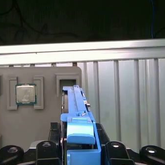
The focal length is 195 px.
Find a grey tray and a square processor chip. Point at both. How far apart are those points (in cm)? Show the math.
Grey tray: pixel (41, 123), depth ~ 35.6 cm
Square processor chip: pixel (26, 94), depth ~ 34.5 cm
Gap across the image ~ 6.2 cm
Depth gap = 35.6 - 34.5 = 1.1 cm
Total distance = sqrt(gap across the image**2 + depth gap**2) = sqrt(6.2**2 + 1.1**2) = 6.3 cm
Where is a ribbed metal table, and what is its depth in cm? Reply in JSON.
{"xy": [154, 97], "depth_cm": 37.6}
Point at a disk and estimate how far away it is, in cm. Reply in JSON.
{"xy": [77, 105], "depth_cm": 16.9}
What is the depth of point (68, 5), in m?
1.193
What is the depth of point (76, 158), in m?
0.114
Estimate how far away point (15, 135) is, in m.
0.356
